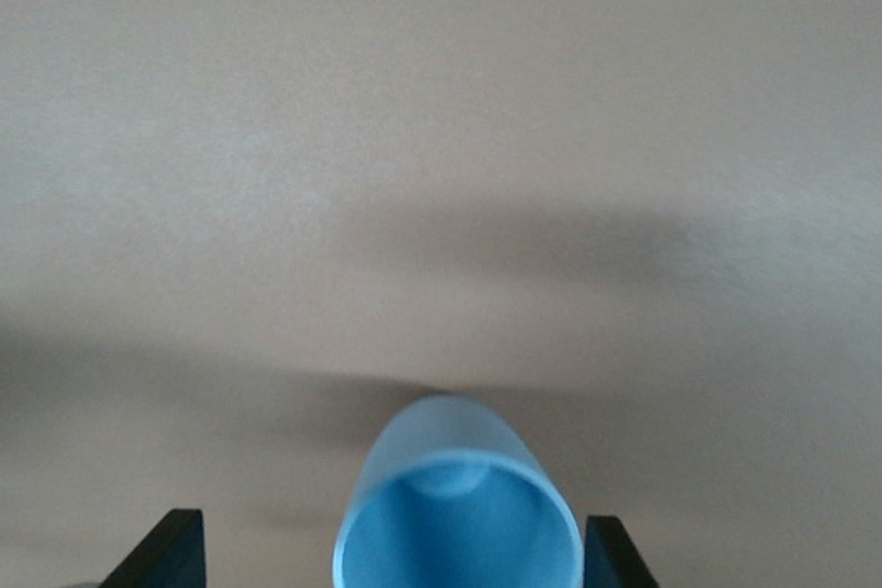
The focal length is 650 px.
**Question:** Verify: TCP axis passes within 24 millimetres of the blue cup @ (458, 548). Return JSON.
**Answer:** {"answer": false}

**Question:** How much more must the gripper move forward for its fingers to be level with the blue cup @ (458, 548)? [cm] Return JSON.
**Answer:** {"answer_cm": 10.4}

